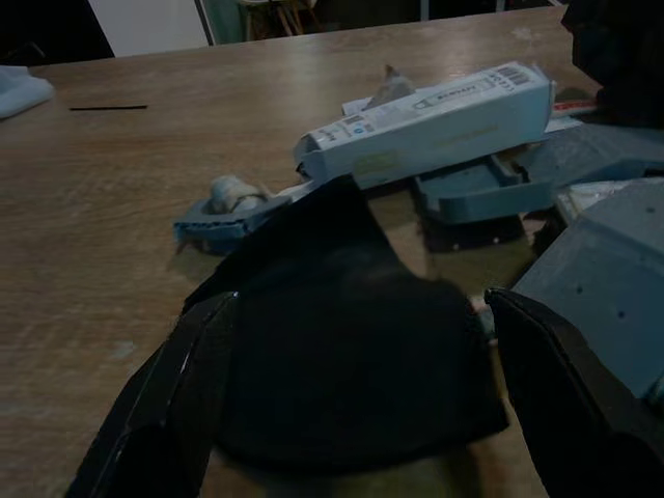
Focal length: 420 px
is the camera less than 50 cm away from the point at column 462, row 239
Yes.
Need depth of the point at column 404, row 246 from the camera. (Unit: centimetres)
18.7 cm.
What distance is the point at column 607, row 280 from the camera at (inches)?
4.9 in.
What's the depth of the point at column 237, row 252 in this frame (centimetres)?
18.0 cm.
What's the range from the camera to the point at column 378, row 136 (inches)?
7.5 in.
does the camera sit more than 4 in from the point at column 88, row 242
Yes.
